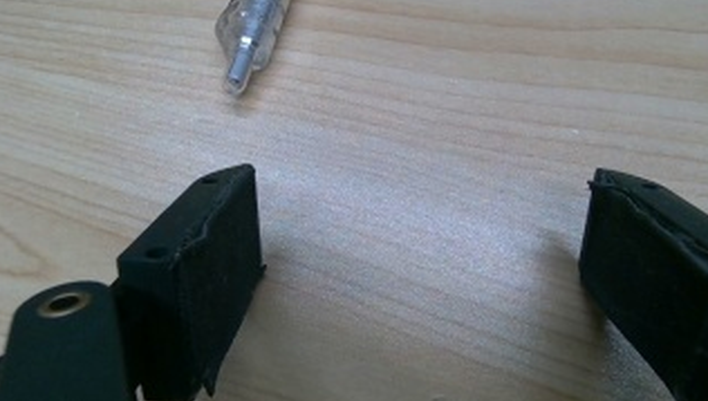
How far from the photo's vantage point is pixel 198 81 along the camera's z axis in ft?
0.425

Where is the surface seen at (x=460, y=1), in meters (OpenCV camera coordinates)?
(0.031, -0.059, 0.139)

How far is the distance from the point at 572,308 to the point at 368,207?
0.048 metres

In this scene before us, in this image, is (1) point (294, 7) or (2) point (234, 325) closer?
(2) point (234, 325)

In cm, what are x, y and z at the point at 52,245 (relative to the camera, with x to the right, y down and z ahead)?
(-6.6, 1.0, 11.1)

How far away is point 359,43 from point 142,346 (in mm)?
96

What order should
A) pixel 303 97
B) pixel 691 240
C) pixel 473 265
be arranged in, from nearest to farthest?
pixel 691 240, pixel 473 265, pixel 303 97

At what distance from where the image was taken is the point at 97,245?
0.110m

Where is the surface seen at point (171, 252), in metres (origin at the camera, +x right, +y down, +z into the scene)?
(-0.023, 0.007, 0.064)

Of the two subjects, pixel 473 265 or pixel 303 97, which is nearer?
pixel 473 265

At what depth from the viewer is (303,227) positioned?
110mm

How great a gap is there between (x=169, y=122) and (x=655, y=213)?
0.108 m

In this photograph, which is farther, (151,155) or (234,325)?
(151,155)

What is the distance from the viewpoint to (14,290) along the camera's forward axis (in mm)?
107

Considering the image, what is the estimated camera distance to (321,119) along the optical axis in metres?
0.123

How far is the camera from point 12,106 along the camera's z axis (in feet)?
0.421

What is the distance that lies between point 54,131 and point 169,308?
85 millimetres

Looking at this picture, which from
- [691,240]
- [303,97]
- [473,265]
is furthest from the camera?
[303,97]

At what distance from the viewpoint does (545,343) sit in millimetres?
97

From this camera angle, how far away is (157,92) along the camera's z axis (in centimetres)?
12.9

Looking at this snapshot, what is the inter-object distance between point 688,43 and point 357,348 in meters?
0.123

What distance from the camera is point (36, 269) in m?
0.109
